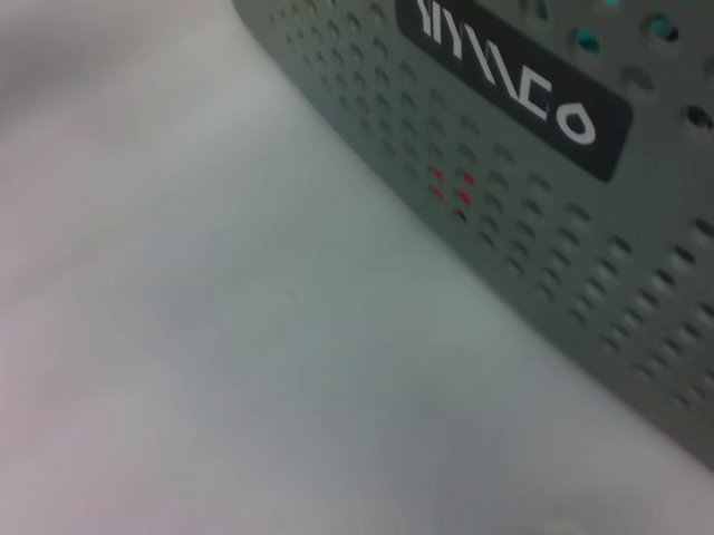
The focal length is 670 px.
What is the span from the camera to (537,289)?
182mm

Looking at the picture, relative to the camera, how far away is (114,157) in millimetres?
253

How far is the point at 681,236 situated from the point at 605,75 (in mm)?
33

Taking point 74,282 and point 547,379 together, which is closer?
point 547,379

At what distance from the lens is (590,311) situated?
166 mm

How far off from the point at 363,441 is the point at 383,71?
107 millimetres

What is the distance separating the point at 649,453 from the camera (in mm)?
195

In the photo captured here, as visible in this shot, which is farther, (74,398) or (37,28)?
(37,28)

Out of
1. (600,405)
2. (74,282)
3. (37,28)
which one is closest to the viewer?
(600,405)

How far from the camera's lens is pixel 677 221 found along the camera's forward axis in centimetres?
11.7

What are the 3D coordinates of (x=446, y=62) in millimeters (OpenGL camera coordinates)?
(17, 43, -141)

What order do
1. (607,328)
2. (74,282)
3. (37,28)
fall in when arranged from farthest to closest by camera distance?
1. (37,28)
2. (74,282)
3. (607,328)

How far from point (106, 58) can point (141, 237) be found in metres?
0.084

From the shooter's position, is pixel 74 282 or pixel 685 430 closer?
pixel 685 430

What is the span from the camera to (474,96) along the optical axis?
0.461ft

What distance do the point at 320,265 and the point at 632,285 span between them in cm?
11.0

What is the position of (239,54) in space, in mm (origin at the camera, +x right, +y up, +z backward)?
(-49, 84, -265)

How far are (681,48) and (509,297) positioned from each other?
11.9cm

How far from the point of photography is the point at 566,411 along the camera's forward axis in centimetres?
20.1

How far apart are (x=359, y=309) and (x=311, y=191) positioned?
0.048 meters

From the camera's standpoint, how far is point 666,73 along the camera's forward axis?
96 millimetres

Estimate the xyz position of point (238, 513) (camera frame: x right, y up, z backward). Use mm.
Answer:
(-37, -71, -199)

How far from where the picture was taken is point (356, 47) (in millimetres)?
173
